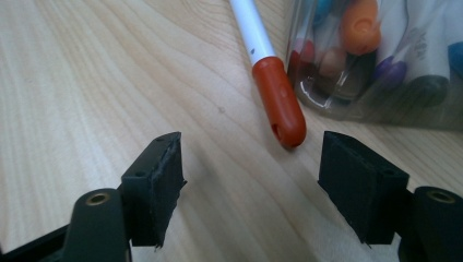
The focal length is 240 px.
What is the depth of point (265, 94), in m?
0.116
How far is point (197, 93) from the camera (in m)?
0.132
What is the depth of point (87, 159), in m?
0.115
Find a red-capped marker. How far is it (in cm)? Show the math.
Position in the image: (268, 76)
Edges: (254, 77), (283, 66)
Span in the image = √((283 - 254)² + (77 - 66)²) = 31 px
True span ≈ 1.5 cm
Distance = focal length · true span / span in the image = 240 · 1.5 / 31 = 11.6 cm
